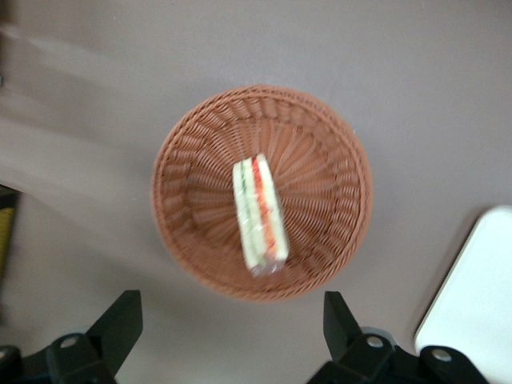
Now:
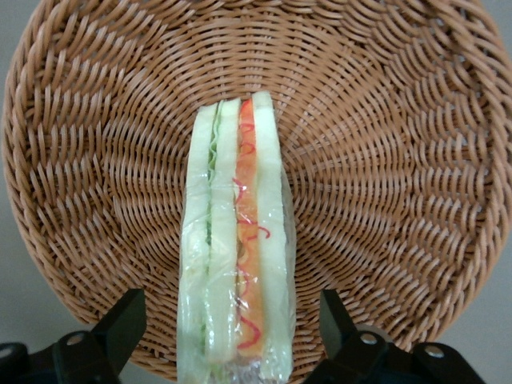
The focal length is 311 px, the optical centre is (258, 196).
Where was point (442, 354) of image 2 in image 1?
on the gripper
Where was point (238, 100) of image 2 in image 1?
[250, 158]
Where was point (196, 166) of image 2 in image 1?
[238, 189]
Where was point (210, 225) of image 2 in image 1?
[248, 210]
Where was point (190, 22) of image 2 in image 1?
[223, 127]
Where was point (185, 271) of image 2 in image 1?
[242, 228]
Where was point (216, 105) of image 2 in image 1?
[241, 162]
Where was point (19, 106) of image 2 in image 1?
[160, 175]
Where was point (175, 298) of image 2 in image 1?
[229, 260]
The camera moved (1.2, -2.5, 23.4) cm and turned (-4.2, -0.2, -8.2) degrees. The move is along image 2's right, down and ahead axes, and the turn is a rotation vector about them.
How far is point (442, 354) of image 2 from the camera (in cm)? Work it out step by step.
Same point in image 1: it moves with the camera, so can't triangulate
Estimated depth: about 9.4 cm
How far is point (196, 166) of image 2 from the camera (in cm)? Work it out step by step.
Same point in image 1: (238, 189)
Lens distortion: small
Corrected for the turn = (238, 189) rotated by (4.2, 0.2, 8.2) degrees = (242, 163)
Disparity in x = 242 - 196 = 46 px
Pixels from centre = 242 - 258 = -16 px
Depth = (focal length * move right - pixels from centre * move ahead) / disparity = (311 * 1.2 - (-16) * 23.4) / 46 = (373.2 - (-374.4)) / 46 = 747.6 / 46 = 16.3 cm
